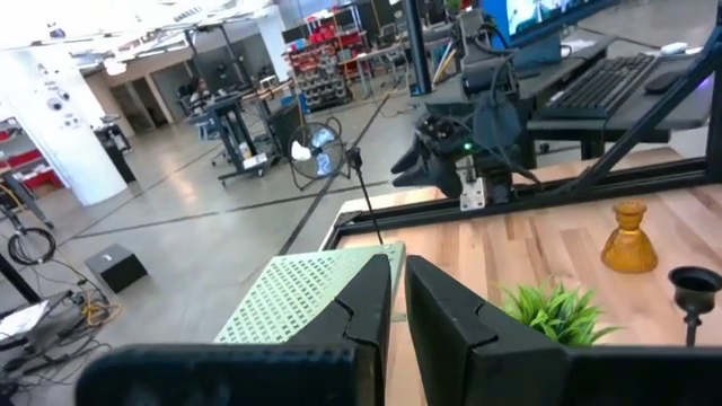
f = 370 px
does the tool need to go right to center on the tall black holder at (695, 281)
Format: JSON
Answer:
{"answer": true}
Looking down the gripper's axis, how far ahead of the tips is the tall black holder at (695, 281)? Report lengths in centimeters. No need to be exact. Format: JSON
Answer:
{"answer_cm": 15}
